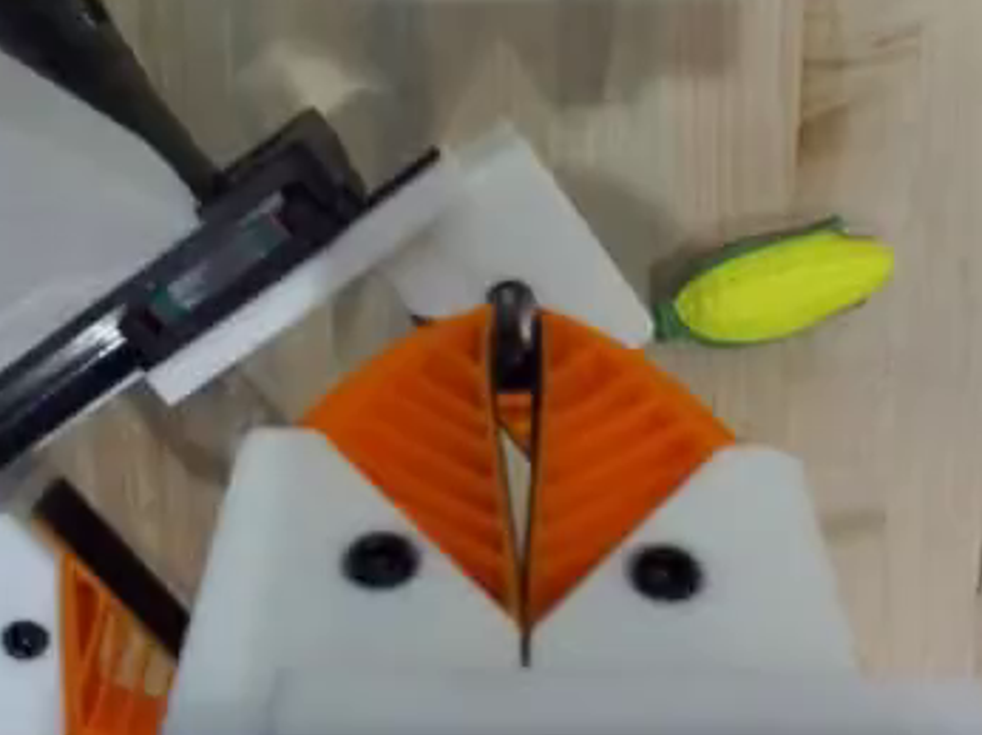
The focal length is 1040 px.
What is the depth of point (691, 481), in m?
0.142
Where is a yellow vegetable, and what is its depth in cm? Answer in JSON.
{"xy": [779, 279], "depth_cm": 38.0}
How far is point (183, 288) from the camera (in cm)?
19.2
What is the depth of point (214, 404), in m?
0.408
